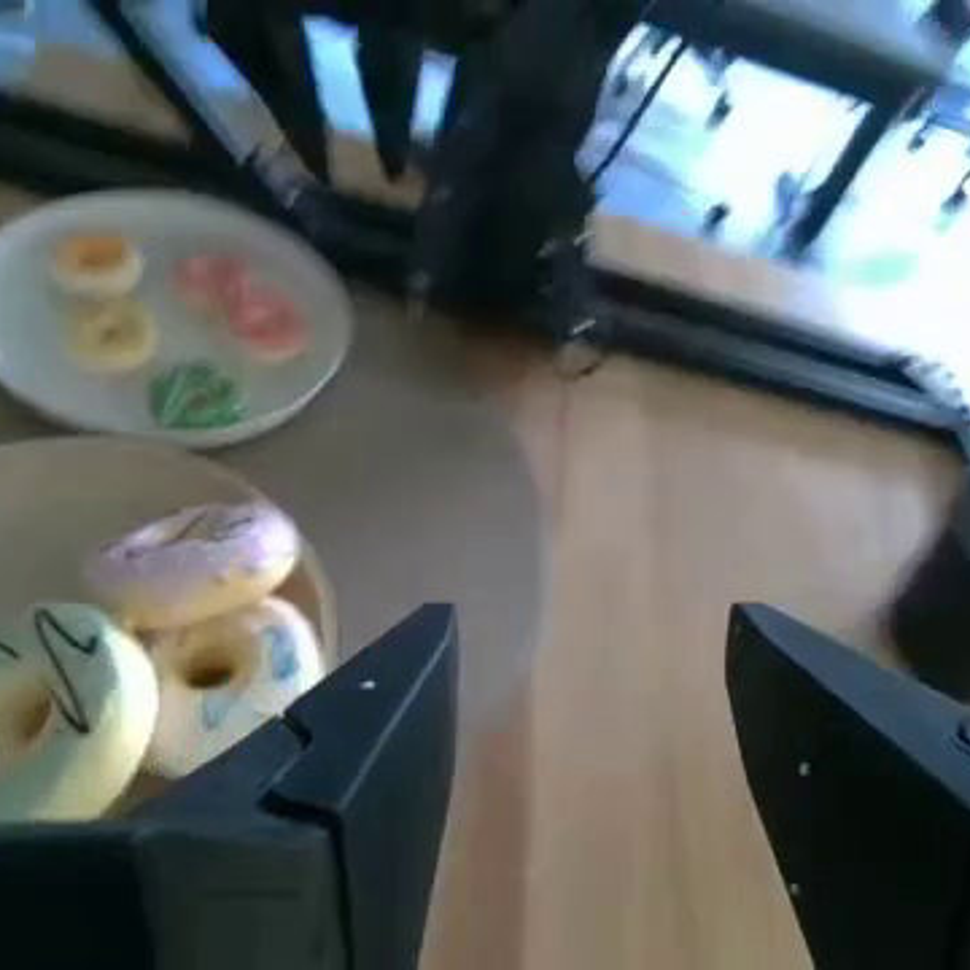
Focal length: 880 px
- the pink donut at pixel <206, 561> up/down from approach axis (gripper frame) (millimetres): 84 down
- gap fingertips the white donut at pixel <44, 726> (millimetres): 256
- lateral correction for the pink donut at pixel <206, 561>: left
